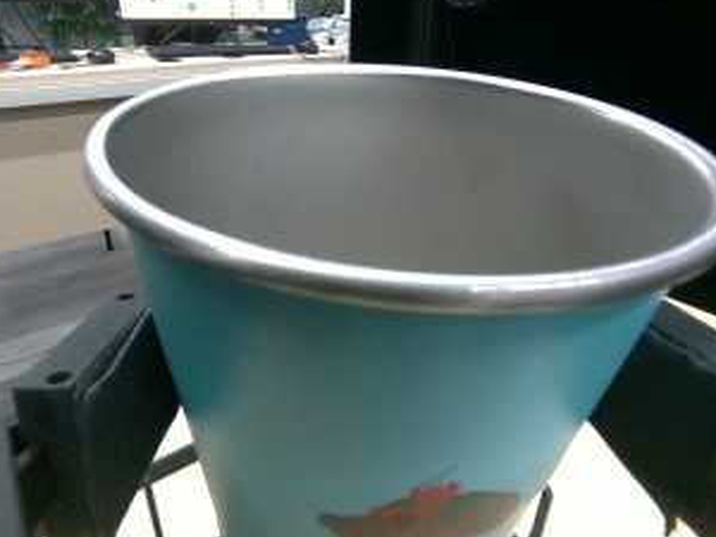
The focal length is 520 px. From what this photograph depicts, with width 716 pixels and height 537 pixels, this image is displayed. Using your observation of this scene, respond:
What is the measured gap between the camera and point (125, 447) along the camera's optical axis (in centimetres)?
7.5

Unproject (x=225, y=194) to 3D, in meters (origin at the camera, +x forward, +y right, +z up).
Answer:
(0.100, -0.026, 0.014)

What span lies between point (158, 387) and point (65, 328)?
1.714 m

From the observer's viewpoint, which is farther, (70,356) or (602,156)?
(602,156)

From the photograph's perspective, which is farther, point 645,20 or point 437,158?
point 645,20

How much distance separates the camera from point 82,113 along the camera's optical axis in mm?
1268

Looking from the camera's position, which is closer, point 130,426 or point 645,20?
point 130,426

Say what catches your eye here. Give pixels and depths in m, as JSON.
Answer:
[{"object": "teal metal cup", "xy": [414, 342], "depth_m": 0.048}]

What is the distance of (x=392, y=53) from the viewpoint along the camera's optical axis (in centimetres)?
133.4

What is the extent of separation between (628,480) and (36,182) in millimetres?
1396

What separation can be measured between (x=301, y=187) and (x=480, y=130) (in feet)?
0.133

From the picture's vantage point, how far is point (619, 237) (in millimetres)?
87

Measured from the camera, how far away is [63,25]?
314.6cm

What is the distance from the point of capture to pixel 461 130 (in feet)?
0.372

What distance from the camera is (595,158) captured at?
0.302ft

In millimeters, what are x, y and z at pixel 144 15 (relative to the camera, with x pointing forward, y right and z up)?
(1586, -670, 792)

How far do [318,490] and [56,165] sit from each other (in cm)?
146.1

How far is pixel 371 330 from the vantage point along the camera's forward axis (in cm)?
4.7
